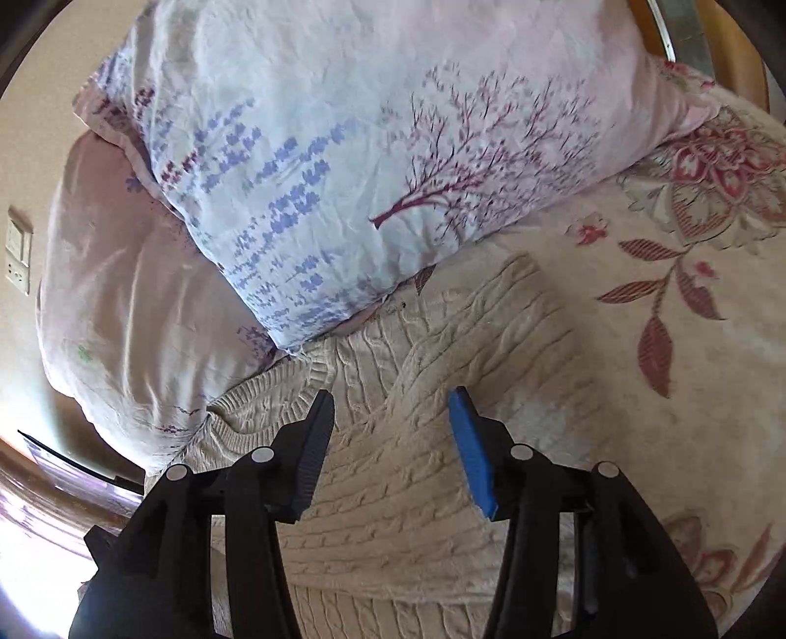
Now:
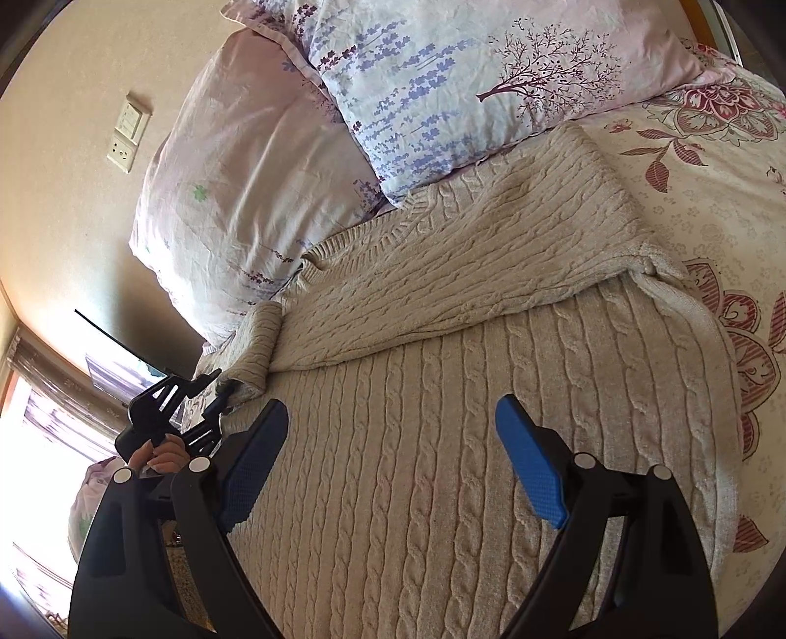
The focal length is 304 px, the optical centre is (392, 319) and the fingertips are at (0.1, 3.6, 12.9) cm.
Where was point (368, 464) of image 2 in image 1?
out of view
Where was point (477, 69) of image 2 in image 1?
[367, 173]
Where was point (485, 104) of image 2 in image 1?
[383, 232]
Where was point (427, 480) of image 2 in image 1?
out of view
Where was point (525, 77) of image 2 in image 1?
[447, 178]
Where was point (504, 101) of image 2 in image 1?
[413, 222]
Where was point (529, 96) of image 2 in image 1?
[453, 208]
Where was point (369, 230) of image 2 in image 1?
[269, 387]
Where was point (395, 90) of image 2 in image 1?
[252, 220]
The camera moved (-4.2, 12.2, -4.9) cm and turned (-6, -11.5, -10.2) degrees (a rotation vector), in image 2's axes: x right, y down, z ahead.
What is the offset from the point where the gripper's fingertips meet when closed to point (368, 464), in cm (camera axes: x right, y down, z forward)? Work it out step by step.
Match in image 1: out of view, so can't triangulate
Depth by eye ≈ 16.3 cm
Right of the camera ≈ -1.4 cm
Down from the camera ≈ 8.4 cm
From the fingertips = (right, down, depth) - fingertips = (-1.4, 8.4, 16.3) - (0.1, 3.6, 12.9) = (-1.5, 4.8, 3.4) cm
Between the fingers? no
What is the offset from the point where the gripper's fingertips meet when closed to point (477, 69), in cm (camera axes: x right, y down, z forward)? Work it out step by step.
Match in image 1: (367, 173)
Lens distortion: too large to triangulate
Depth by eye ≈ 18.1 cm
Right of the camera ≈ 7.1 cm
Down from the camera ≈ -20.9 cm
From the fingertips = (right, down, depth) - fingertips = (7.1, -20.9, 18.1) - (0.1, 3.6, 12.9) = (7.0, -24.5, 5.2) cm
Between the fingers? no
